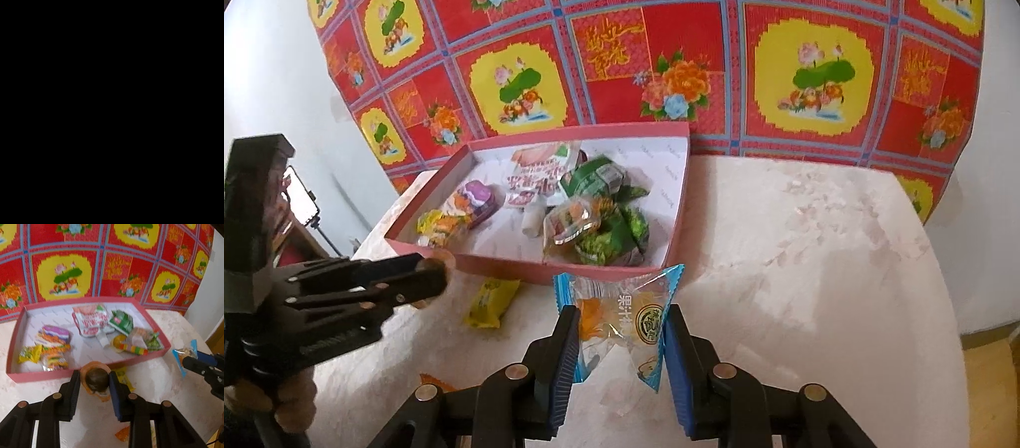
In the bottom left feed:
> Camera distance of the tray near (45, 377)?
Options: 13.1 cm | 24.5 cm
13.1 cm
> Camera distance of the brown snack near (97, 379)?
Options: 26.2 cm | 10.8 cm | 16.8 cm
10.8 cm
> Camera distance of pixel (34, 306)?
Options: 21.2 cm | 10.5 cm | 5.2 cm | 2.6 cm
21.2 cm
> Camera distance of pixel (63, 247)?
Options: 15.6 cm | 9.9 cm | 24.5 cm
15.6 cm
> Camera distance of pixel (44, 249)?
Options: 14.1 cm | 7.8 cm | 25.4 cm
14.1 cm
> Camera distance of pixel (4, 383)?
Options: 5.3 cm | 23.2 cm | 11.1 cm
11.1 cm
